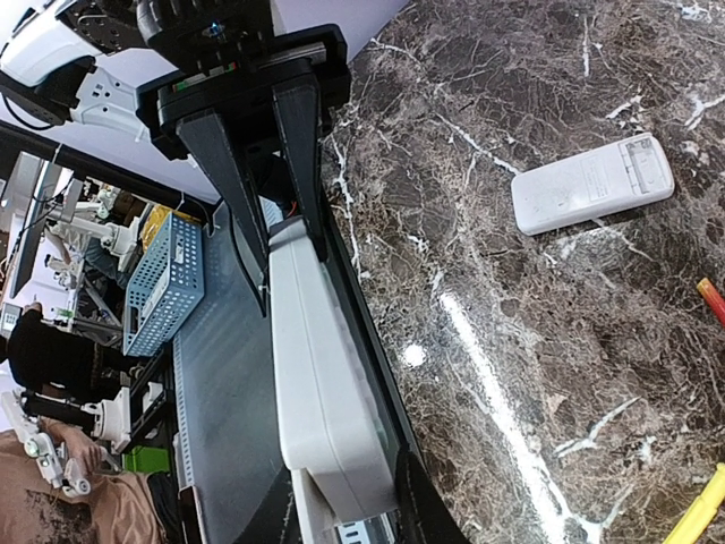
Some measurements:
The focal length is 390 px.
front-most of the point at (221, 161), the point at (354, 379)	point at (354, 379)
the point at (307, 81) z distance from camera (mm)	148
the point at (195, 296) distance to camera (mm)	691
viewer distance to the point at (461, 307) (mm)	327
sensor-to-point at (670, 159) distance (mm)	220
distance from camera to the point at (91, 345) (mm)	2187
